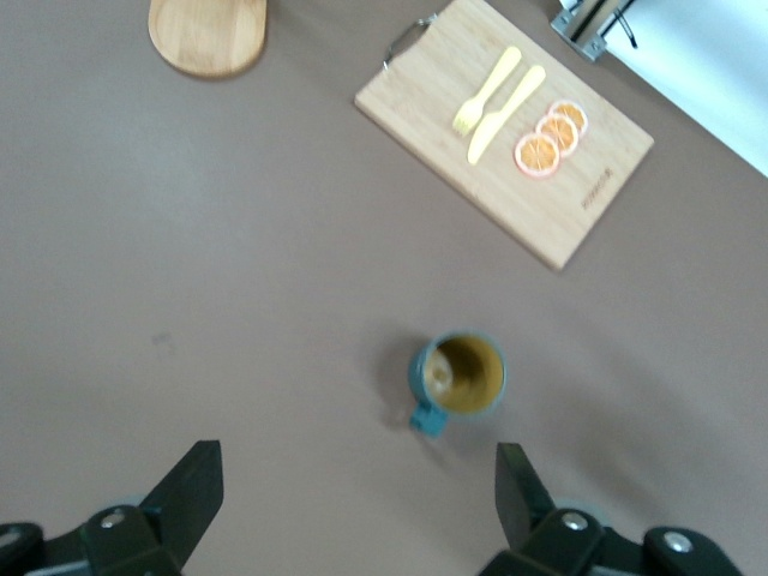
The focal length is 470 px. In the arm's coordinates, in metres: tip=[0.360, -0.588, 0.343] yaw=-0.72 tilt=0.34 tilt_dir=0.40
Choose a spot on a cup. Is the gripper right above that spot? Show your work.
Cup: at (460, 379)
Going straight down, the gripper lands at: (331, 422)
Error right in the image ≈ 0.135 m
Error up in the image ≈ 0.041 m
Image right, in the arm's axes = (cos(yaw), sin(yaw)) = (cos(-0.72), sin(-0.72)) = (0.752, -0.659)
Image up, in the arm's axes = (-sin(yaw), cos(yaw)) = (0.659, 0.752)
Move = error right · image right + error up · image up = 0.135 · (0.752, -0.659) + 0.041 · (0.659, 0.752) = (0.129, -0.058) m
Target = tip + move = (0.360, -0.588) + (0.129, -0.058) = (0.489, -0.646) m
Length of the move = √(0.129² + (-0.058)²) = 0.141 m
Lined up (within 0.02 m)? 0.141 ≥ 0.02, so no
